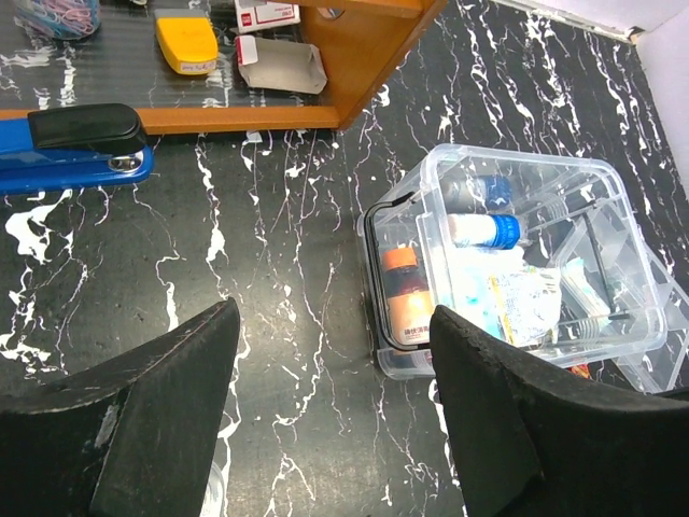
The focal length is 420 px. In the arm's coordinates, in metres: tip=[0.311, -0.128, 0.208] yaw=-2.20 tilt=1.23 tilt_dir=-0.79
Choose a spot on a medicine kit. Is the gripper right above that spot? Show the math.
Medicine kit: at (524, 241)
Spot straight below the gripper: (228, 361)
Offset right in the picture ~ 0.304 m
Offset up in the picture ~ 0.140 m
Picture right, in the arm's axes = (cos(yaw), sin(yaw)) = (cos(-2.20), sin(-2.20)) = (-0.589, -0.808)
Picture up, in the arm's axes = (-sin(yaw), cos(yaw)) = (0.808, -0.589)
Move = offset right * picture right + offset up * picture up = 0.304 * (-0.589, -0.808) + 0.140 * (0.808, -0.589) = (-0.066, -0.328) m
New position = tip + move = (0.311, -0.128) + (-0.066, -0.328) = (0.245, -0.456) m
Length of the move = sqrt((-0.066)**2 + (-0.328)**2) = 0.335 m
Lined up (within 0.02 m)? 0.335 >= 0.02, so no
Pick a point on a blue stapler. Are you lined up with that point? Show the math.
Blue stapler: at (80, 145)
Spot straight below the gripper: (228, 361)
Offset right in the picture ~ -0.115 m
Offset up in the picture ~ 0.124 m
Picture right, in the arm's axes = (cos(yaw), sin(yaw)) = (cos(-2.20), sin(-2.20)) = (-0.589, -0.808)
Picture up, in the arm's axes = (-sin(yaw), cos(yaw)) = (0.808, -0.589)
Move = offset right * picture right + offset up * picture up = -0.115 * (-0.589, -0.808) + 0.124 * (0.808, -0.589) = (0.168, 0.020) m
New position = tip + move = (0.311, -0.128) + (0.168, 0.020) = (0.479, -0.108) m
Length of the move = sqrt(0.168**2 + 0.020**2) = 0.169 m
Lined up (within 0.02 m)? 0.169 >= 0.02, so no
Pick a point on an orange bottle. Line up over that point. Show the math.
Orange bottle: at (410, 304)
Spot straight below the gripper: (228, 361)
Offset right in the picture ~ 0.131 m
Offset up in the picture ~ 0.046 m
Picture right, in the arm's axes = (cos(yaw), sin(yaw)) = (cos(-2.20), sin(-2.20)) = (-0.589, -0.808)
Picture up, in the arm's axes = (-sin(yaw), cos(yaw)) = (0.808, -0.589)
Move = offset right * picture right + offset up * picture up = 0.131 * (-0.589, -0.808) + 0.046 * (0.808, -0.589) = (-0.040, -0.133) m
New position = tip + move = (0.311, -0.128) + (-0.040, -0.133) = (0.271, -0.261) m
Length of the move = sqrt((-0.040)**2 + (-0.133)**2) = 0.139 m
Lined up already (within 0.02 m)? 0.139 >= 0.02, so no
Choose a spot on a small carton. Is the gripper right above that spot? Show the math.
Small carton: at (271, 64)
Spot straight below the gripper: (228, 361)
Offset right in the picture ~ 0.009 m
Offset up in the picture ~ 0.259 m
Picture right, in the arm's axes = (cos(yaw), sin(yaw)) = (cos(-2.20), sin(-2.20)) = (-0.589, -0.808)
Picture up, in the arm's axes = (-sin(yaw), cos(yaw)) = (0.808, -0.589)
Move = offset right * picture right + offset up * picture up = 0.009 * (-0.589, -0.808) + 0.259 * (0.808, -0.589) = (0.204, -0.160) m
New position = tip + move = (0.311, -0.128) + (0.204, -0.160) = (0.515, -0.288) m
Length of the move = sqrt(0.204**2 + (-0.160)**2) = 0.259 m
Lined up (within 0.02 m)? 0.259 >= 0.02, so no
